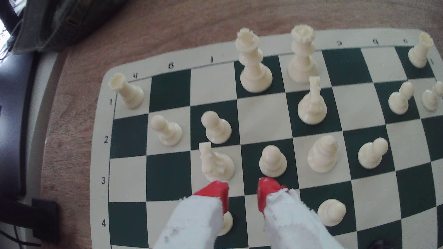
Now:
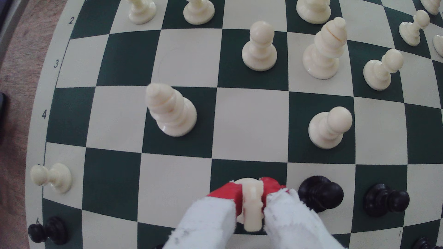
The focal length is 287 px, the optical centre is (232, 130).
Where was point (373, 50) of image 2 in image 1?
[366, 132]
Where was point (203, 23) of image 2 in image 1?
[224, 141]
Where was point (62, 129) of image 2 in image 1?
[125, 236]
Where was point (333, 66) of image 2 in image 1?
[331, 162]
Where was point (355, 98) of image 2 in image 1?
[352, 181]
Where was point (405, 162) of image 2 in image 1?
[399, 218]
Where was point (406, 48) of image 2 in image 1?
[395, 119]
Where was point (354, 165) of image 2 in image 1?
[355, 232]
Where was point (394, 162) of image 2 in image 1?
[390, 220]
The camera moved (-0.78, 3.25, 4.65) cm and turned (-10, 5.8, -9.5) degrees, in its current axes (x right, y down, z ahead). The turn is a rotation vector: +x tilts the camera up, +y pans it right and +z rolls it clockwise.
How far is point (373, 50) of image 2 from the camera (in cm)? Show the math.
Same point in image 1: (366, 132)
Lens distortion: too large to triangulate
Estimated depth ≈ 14.9 cm
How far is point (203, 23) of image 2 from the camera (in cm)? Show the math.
Same point in image 1: (224, 141)
Lens distortion: too large to triangulate
Estimated depth ≈ 15.5 cm
